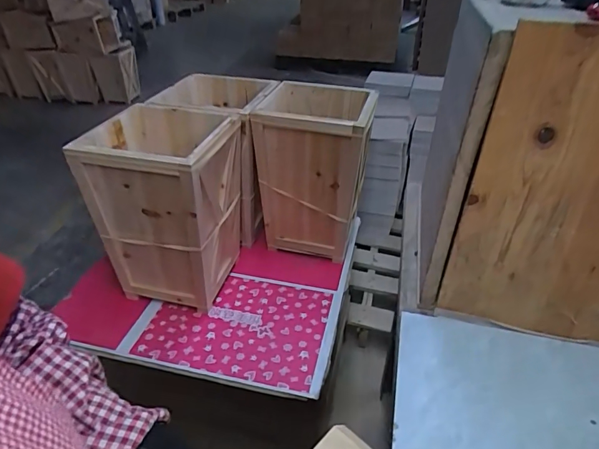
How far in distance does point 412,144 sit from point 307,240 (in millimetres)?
810

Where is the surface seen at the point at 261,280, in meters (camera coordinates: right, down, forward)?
(-0.093, 0.136, 1.033)

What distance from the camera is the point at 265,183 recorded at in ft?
3.304

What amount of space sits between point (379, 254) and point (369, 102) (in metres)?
0.823

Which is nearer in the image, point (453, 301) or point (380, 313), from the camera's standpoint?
point (453, 301)

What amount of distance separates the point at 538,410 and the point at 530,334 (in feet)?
0.369

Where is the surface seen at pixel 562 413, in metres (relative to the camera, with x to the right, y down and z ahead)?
(0.283, 0.203, 0.458)

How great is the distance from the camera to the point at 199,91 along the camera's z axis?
3.864 ft

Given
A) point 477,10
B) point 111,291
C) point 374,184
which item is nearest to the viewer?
point 477,10

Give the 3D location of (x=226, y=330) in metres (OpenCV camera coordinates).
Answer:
(-0.155, 0.225, 0.901)

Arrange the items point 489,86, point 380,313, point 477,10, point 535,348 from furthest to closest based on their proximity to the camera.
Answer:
point 380,313 → point 477,10 → point 535,348 → point 489,86

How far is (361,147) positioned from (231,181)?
0.289 meters

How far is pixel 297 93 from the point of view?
3.536 feet

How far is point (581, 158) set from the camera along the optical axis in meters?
0.427

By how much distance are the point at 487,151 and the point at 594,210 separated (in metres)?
0.129

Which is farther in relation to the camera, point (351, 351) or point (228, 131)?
point (351, 351)

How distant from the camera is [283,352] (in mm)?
866

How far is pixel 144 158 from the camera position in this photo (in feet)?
2.352

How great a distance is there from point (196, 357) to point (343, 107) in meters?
0.698

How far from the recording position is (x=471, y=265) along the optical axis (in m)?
0.529

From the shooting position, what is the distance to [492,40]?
1.308ft

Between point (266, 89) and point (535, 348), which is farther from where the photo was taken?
point (266, 89)

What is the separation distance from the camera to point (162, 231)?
2.688 ft
